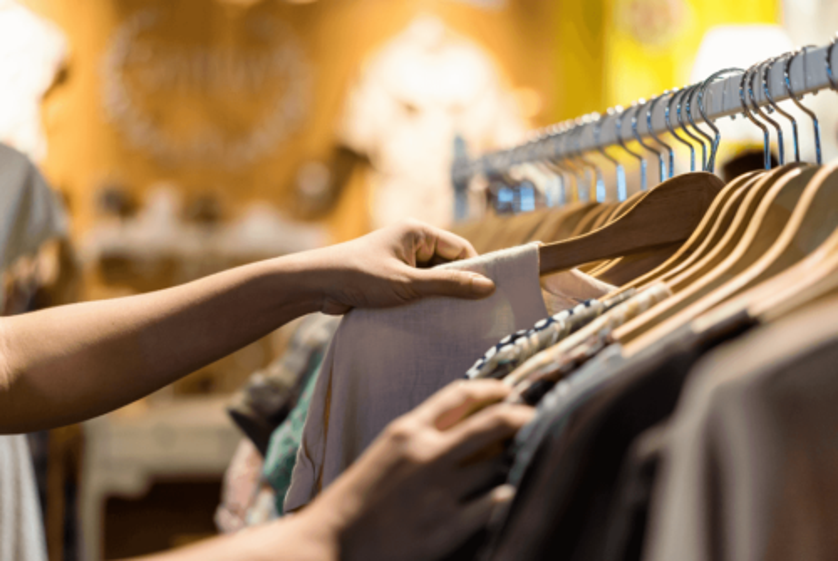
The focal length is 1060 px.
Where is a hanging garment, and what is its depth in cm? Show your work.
Location: (406, 364)
Edge pixels: (285, 501), (537, 253)
Apparent span = √((537 - 285)² + (501 - 253)²) = 354 px
Real span ≈ 32.6 cm
Depth = focal length · real span / apparent span = 1060 · 32.6 / 354 = 97.6 cm
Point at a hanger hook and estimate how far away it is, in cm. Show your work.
Location: (803, 108)
Edge pixels: (795, 52), (818, 164)
Apparent span = √((818 - 795)² + (164 - 52)²) = 114 px
Real span ≈ 10.2 cm
Depth = focal length · real span / apparent span = 1060 · 10.2 / 114 = 94.8 cm
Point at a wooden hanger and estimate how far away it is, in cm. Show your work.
Location: (734, 260)
Edge pixels: (642, 345), (817, 168)
Apparent span = √((817 - 642)² + (345 - 168)²) = 249 px
Real span ≈ 20.9 cm
Depth = focal length · real span / apparent span = 1060 · 20.9 / 249 = 89.0 cm
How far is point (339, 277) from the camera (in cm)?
100.3
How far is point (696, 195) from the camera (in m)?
1.001
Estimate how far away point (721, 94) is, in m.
1.034
